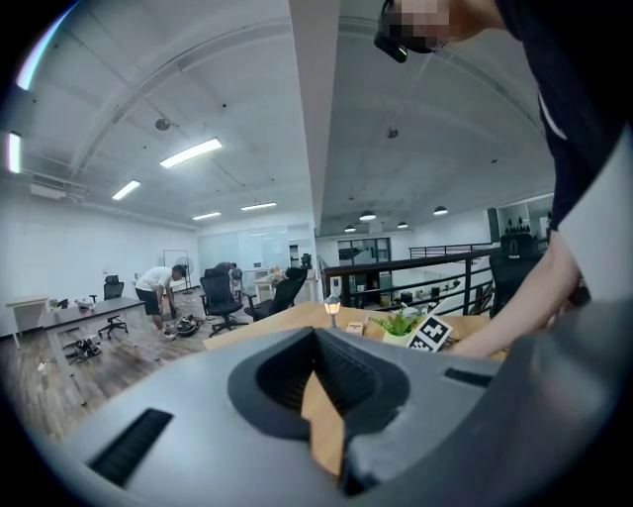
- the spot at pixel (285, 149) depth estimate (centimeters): 305
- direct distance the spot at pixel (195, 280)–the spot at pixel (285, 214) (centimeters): 454
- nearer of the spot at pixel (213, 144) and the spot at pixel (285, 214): spot at pixel (213, 144)
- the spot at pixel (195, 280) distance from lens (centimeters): 499
